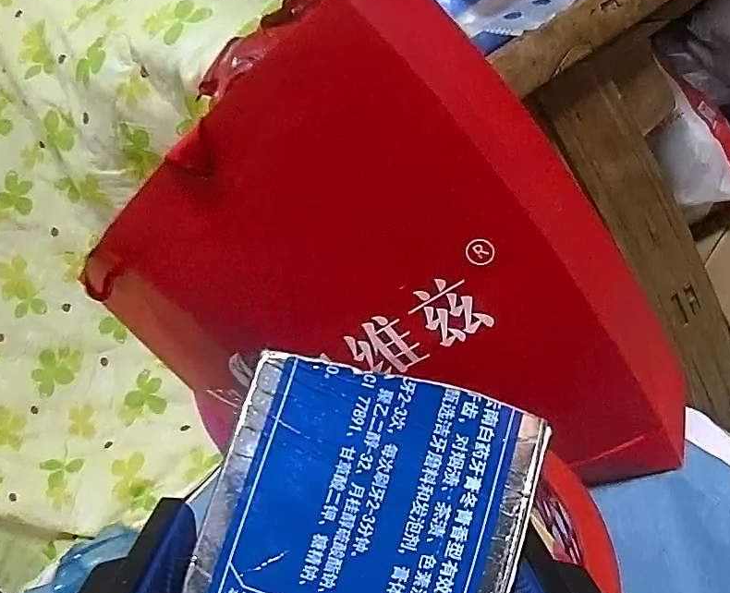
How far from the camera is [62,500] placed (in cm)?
96.0

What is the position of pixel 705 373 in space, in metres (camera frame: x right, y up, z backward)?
(0.396, -0.079, -0.568)

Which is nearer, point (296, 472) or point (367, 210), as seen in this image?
point (296, 472)

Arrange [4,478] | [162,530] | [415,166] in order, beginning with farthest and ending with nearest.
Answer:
[4,478]
[415,166]
[162,530]

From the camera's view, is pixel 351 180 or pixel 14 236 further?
pixel 14 236

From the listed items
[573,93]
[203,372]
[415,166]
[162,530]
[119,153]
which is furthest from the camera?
[119,153]

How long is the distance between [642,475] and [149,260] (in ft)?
1.080

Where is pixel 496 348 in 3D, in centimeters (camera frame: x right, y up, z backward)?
(6.8, -2.6, -28.8)

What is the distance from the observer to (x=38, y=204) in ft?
3.463

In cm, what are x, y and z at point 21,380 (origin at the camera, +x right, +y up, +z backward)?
(-74.1, -16.6, -105.6)

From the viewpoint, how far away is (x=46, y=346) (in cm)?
107.2

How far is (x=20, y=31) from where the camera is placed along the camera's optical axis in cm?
89.8

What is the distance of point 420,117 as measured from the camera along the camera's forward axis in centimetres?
23.4

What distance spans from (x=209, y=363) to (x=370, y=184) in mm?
185

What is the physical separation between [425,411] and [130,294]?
0.284m

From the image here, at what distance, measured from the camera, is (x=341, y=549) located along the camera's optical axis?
0.304ft

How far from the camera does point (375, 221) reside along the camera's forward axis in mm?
264

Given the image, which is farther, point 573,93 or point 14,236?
point 14,236

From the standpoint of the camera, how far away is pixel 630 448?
1.010ft

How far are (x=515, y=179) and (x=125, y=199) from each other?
0.782 meters

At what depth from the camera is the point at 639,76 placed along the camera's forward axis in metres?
0.506

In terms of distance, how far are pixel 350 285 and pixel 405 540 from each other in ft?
0.651

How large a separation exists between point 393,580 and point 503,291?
19.8 cm
